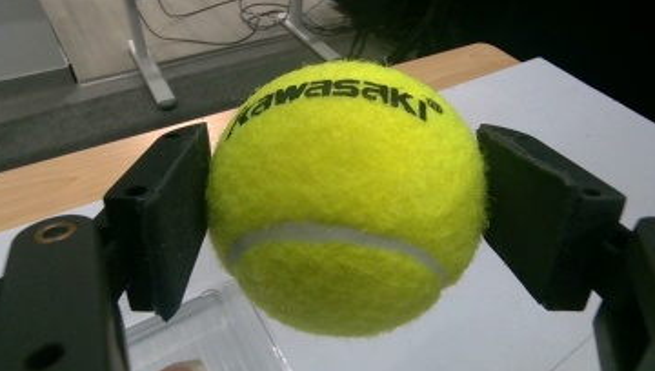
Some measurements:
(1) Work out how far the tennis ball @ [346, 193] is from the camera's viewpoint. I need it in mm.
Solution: The tennis ball @ [346, 193] sits about 80 millimeters away.
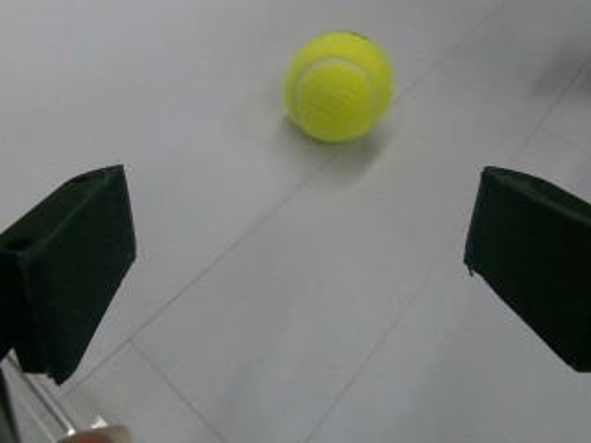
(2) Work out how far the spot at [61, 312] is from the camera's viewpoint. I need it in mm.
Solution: The spot at [61, 312] sits about 69 millimeters away.
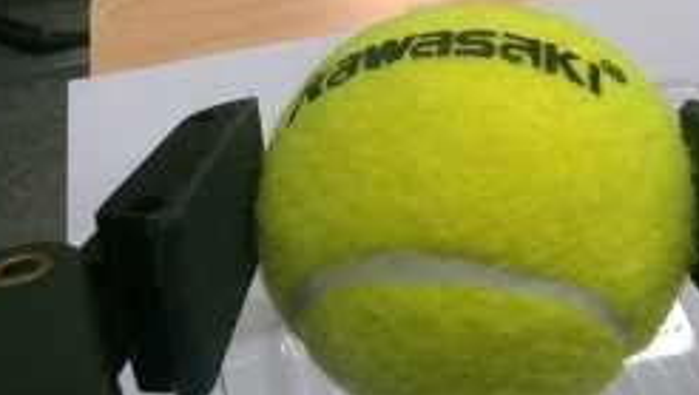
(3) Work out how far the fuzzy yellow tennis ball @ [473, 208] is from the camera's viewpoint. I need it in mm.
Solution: The fuzzy yellow tennis ball @ [473, 208] sits about 78 millimeters away.
